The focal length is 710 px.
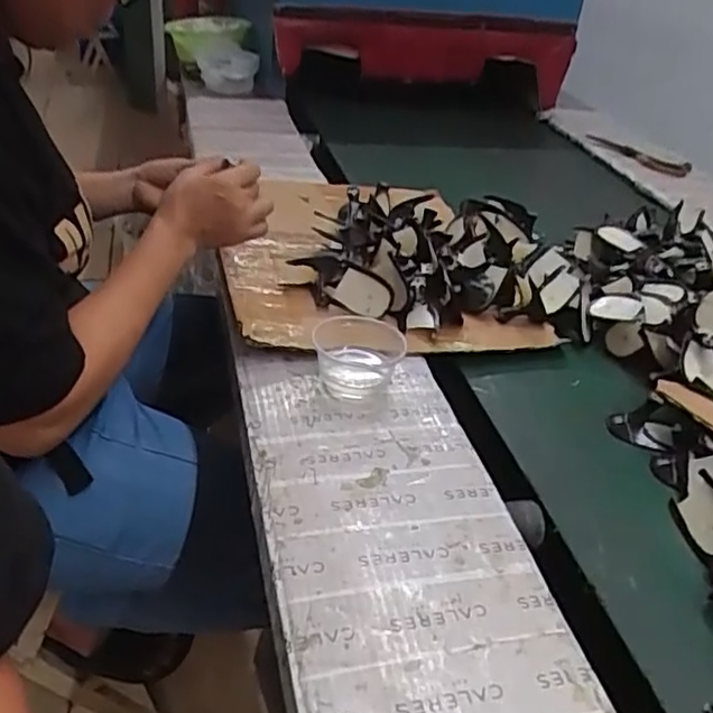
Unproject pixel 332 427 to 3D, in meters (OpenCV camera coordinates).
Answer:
(-0.022, 0.064, 0.636)

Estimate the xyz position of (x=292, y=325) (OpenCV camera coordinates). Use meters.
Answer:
(-0.068, -0.032, 0.743)

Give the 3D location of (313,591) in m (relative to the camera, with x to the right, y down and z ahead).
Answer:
(-0.030, 0.165, 0.497)

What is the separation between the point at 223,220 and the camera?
29.28 inches

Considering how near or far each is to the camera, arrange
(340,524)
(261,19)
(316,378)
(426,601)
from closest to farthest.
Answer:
(426,601) → (340,524) → (316,378) → (261,19)

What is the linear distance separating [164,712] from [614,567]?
0.963 metres

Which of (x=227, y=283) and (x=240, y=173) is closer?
(x=240, y=173)

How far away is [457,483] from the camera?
597mm

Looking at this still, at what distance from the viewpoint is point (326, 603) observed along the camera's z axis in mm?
488

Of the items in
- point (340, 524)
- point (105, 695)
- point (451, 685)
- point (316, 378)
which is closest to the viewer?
point (451, 685)

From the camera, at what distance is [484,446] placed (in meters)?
0.697

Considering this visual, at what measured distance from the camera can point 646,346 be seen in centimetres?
80.3

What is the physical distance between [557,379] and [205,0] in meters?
1.700

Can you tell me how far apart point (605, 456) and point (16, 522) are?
1.709 feet

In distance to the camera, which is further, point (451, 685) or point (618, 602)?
point (618, 602)

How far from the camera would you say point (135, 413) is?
2.531 feet

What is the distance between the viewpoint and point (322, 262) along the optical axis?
2.652 ft

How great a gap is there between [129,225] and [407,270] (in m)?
1.899

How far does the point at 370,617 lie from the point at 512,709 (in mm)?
106

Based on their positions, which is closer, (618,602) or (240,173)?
(618,602)

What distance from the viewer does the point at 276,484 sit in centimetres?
57.5

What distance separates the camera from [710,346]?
2.391 feet

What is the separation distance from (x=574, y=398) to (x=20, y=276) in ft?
1.796
